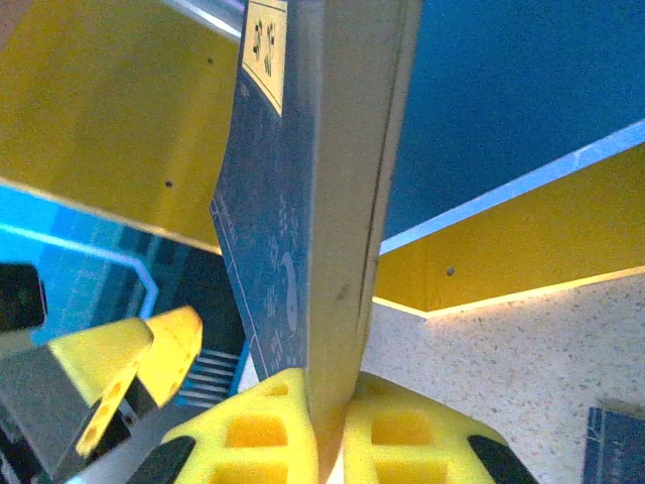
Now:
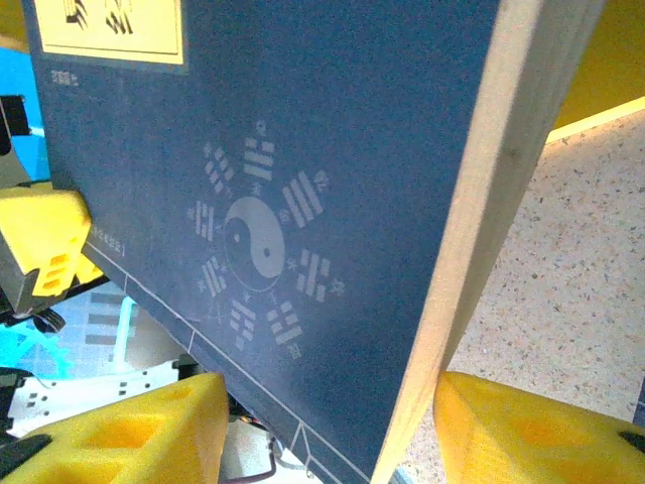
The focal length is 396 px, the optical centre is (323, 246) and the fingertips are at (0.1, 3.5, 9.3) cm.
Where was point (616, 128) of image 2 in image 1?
[543, 301]
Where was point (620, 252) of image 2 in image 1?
[555, 397]
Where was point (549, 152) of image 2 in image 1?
[500, 310]
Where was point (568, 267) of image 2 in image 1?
[519, 405]
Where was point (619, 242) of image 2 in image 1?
[553, 388]
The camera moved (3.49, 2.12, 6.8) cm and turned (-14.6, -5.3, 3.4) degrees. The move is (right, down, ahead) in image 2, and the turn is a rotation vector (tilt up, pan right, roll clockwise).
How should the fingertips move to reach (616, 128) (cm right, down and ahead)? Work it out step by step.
Match in image 1: (543, 301)
Lens distortion: small
Corrected for the turn = (543, 301) rotated by (14.6, 5.3, -3.4) degrees = (594, 185)
Shift in y = 185 − 128 = 57 px
Pixels from centre = 185 − 246 = -61 px
Depth = (focal length × move down − pixels from centre × move ahead) / shift = (396 × 2.12 − (-61) × 6.8) / 57 = (839.52 − (-414.8)) / 57 = 1254.32 / 57 = 22.0 cm
Right of the camera ≈ 16.5 cm
Down from the camera ≈ -6.7 cm
Offset = (right, down, depth) − fingertips = (16.5, -6.7, 22.0) − (0.1, 3.5, 9.3) = (16.4, -10.2, 12.7) cm
Between the fingers? no
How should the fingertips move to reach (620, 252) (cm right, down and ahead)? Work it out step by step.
Match in image 1: (555, 397)
Lens distortion: small, but the point shifts too little to triangulate reliably
Depth by eye ≈ 20.2 cm
Right of the camera ≈ 15.3 cm
Down from the camera ≈ 0.3 cm
Offset = (right, down, depth) − fingertips = (15.3, 0.3, 20.2) − (0.1, 3.5, 9.3) = (15.2, -3.2, 10.9) cm
Between the fingers? no
